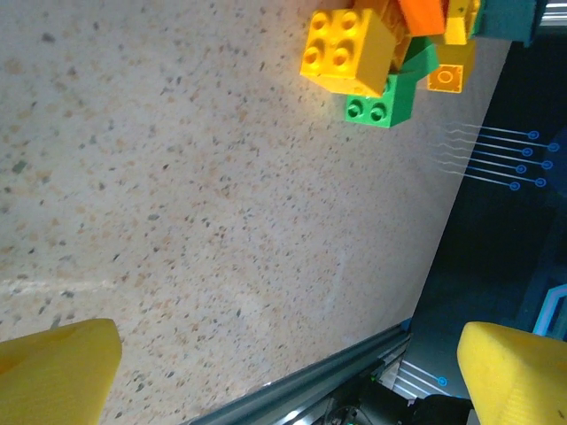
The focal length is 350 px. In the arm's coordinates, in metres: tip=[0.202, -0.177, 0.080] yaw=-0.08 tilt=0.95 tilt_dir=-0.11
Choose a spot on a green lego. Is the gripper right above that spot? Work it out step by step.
Green lego: at (381, 104)
Where the gripper would land: (136, 250)
Gap right in the picture ≈ 0.156 m
Gap up in the picture ≈ 0.032 m
Picture right, in the arm's axes = (cos(yaw), sin(yaw)) = (cos(-0.08), sin(-0.08)) = (0.997, -0.080)
Picture up, in the arm's axes = (-sin(yaw), cos(yaw)) = (0.080, 0.997)
Move = gap right · picture right + gap up · picture up = 0.156 · (0.997, -0.080) + 0.032 · (0.080, 0.997) = (0.158, 0.019) m
Goal = tip + move = (0.202, -0.177) + (0.158, 0.019) = (0.360, -0.158) m
Length of the move = √(0.158² + 0.019²) = 0.159 m
Lined up (within 0.02 m)? 0.159 ≥ 0.02, so no
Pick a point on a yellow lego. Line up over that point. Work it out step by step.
Yellow lego: at (345, 49)
Where the gripper would land: (136, 250)
Gap right in the picture ≈ 0.107 m
Gap up in the picture ≈ 0.065 m
Picture right, in the arm's axes = (cos(yaw), sin(yaw)) = (cos(-0.08), sin(-0.08)) = (0.997, -0.080)
Picture up, in the arm's axes = (-sin(yaw), cos(yaw)) = (0.080, 0.997)
Move = gap right · picture right + gap up · picture up = 0.107 · (0.997, -0.080) + 0.065 · (0.080, 0.997) = (0.112, 0.056) m
Goal = tip + move = (0.202, -0.177) + (0.112, 0.056) = (0.314, -0.121) m
Length of the move = √(0.112² + 0.056²) = 0.125 m
Lined up already (within 0.02 m)? 0.125 ≥ 0.02, so no
